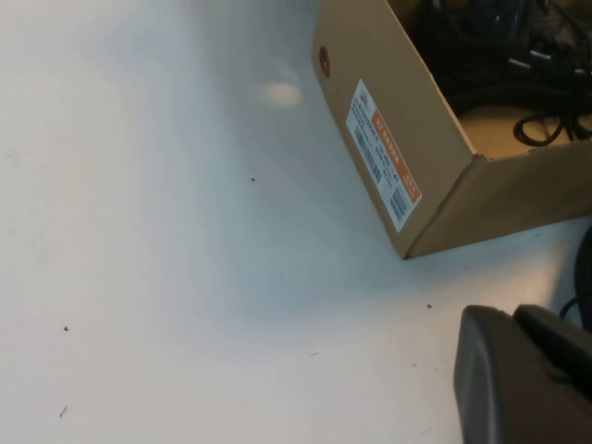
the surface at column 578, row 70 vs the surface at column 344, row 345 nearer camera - The surface at column 344, row 345
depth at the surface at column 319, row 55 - 47.5 cm
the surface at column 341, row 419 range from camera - 35.8 cm
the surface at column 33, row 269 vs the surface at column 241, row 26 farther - The surface at column 241, row 26
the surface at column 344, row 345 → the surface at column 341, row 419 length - 4.9 cm
